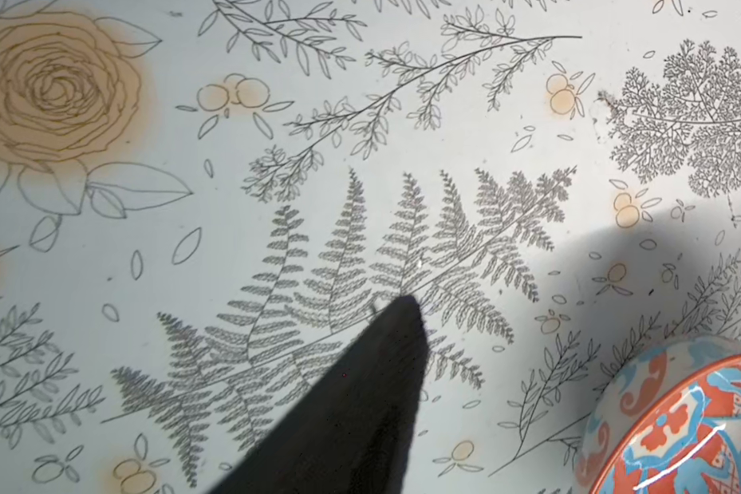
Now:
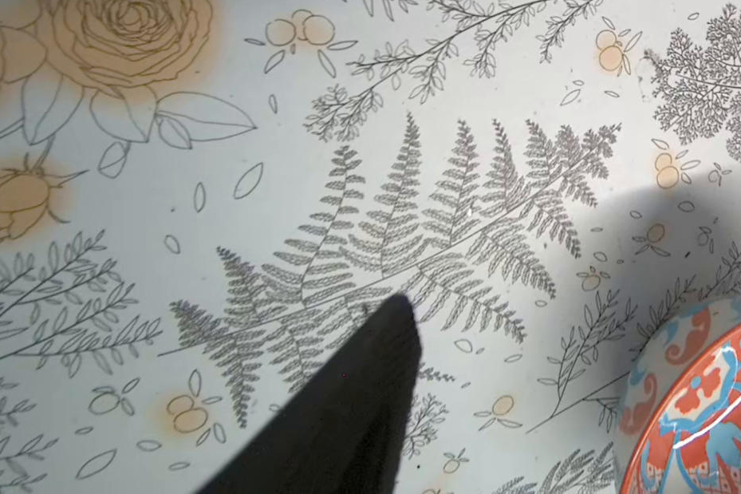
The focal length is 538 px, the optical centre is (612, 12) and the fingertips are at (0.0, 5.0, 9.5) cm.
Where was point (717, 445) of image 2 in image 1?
[685, 481]
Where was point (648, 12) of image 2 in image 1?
[601, 53]
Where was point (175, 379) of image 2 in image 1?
[120, 444]
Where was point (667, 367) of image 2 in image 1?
[620, 417]
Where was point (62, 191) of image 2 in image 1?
out of view
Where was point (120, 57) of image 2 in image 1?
[47, 132]
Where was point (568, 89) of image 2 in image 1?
[518, 136]
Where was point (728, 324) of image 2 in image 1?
[684, 372]
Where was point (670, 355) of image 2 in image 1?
[624, 404]
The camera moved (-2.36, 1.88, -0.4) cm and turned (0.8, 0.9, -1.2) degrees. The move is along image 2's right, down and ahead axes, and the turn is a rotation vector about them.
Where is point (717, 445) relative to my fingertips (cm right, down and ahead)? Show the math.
Same point in image 1: (685, 481)
Lens distortion: small
With the camera's turn undone = (685, 481) rotated by (-0.8, -0.9, 1.2) degrees = (667, 495)
Parallax in x = 667 - 717 = -50 px
Pixels from centre = 667 - 612 = 55 px
Depth = (focal length * move right - pixels from centre * move ahead) / parallax = (538 * (-2.36) - 55 * (-0.4)) / (-50) = (-1269.68 - (-22)) / (-50) = -1247.68 / (-50) = 25.0 cm
Right of the camera ~ 4.9 cm
Down from the camera ~ 18.9 cm
Offset = (right, down, depth) - fingertips = (4.9, 18.9, 25.0) - (0.0, 5.0, 9.5) = (4.9, 13.9, 15.5) cm
Between the fingers? no
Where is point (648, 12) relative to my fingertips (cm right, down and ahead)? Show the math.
Same point in image 1: (601, 53)
Lens distortion: small
With the camera's turn undone = (601, 53) rotated by (-0.8, -0.9, 1.2) degrees = (592, 60)
Parallax in x = 592 - 648 = -56 px
Pixels from centre = 592 - 612 = -20 px
Depth = (focal length * move right - pixels from centre * move ahead) / parallax = (538 * (-2.36) - (-20) * (-0.4)) / (-56) = (-1269.68 - 8) / (-56) = -1277.68 / (-56) = 22.8 cm
Right of the camera = (x - centre x) * depth / focal length = (648 - 612) * 22.8 / 538 = 1.5 cm
Down from the camera = (y - centre y) * depth / focal length = (12 - 12) * 22.8 / 538 = 0.0 cm
Offset = (right, down, depth) - fingertips = (1.5, 0.0, 22.8) - (0.0, 5.0, 9.5) = (1.5, -5.0, 13.3) cm
Between the fingers? no
